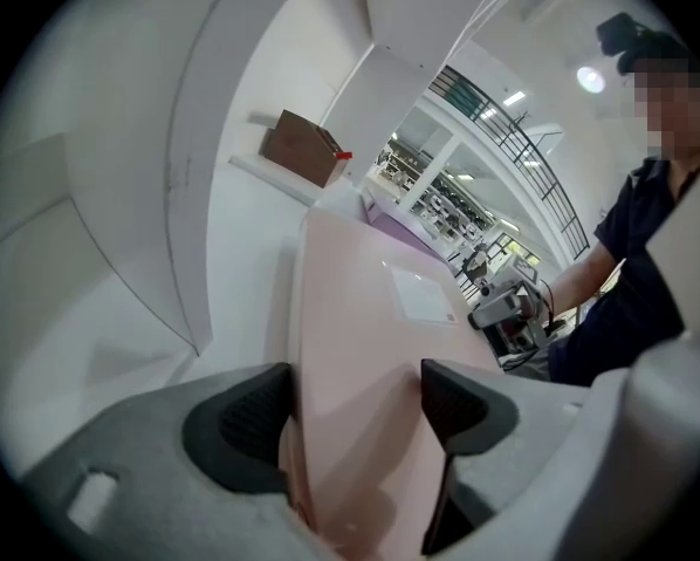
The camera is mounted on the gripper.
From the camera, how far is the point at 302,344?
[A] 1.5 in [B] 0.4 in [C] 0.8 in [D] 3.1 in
[D]
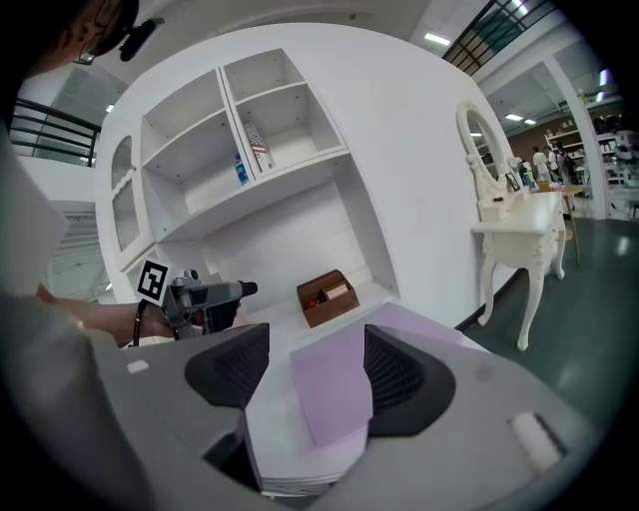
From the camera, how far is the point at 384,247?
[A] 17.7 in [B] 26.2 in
[A]
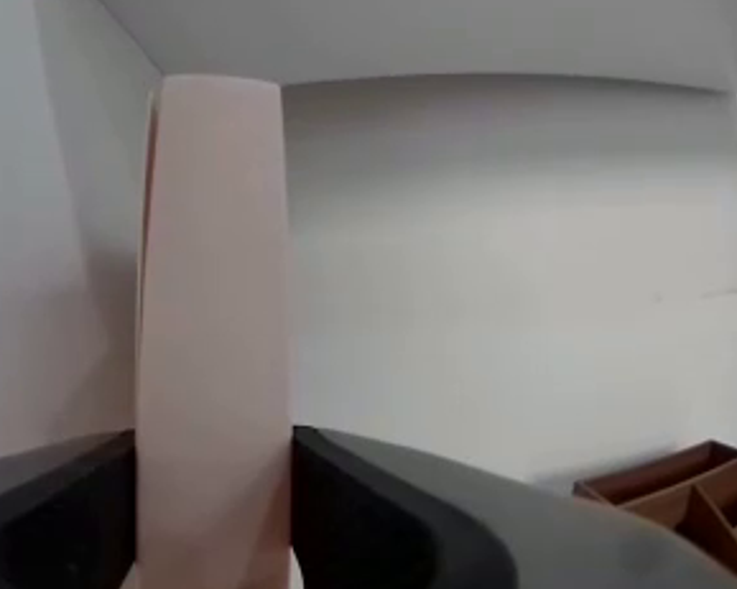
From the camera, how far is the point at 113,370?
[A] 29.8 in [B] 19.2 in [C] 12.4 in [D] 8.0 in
[D]
